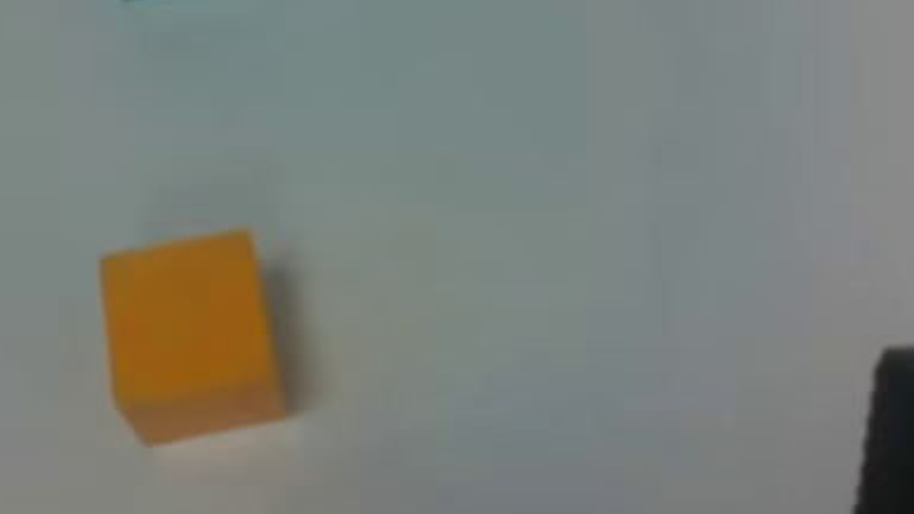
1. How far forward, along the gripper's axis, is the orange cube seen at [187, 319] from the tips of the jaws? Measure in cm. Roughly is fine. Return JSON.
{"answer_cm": 18}
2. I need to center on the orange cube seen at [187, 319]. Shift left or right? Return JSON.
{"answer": "left"}
